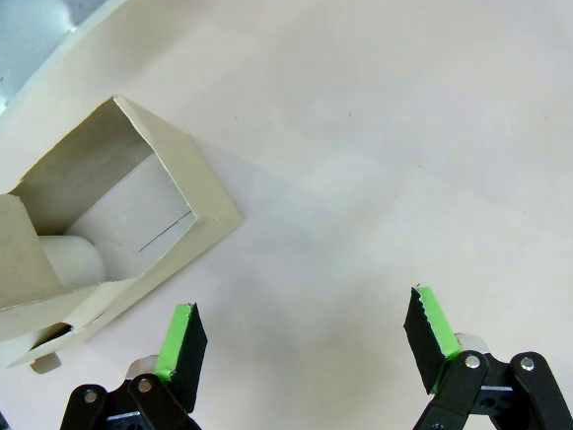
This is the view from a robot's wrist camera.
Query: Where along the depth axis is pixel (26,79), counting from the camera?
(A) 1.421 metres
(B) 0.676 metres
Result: A
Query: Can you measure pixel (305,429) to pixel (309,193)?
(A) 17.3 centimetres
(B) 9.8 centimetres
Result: A
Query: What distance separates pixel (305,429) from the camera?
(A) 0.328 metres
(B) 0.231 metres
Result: B
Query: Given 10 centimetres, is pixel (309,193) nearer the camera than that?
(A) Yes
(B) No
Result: B
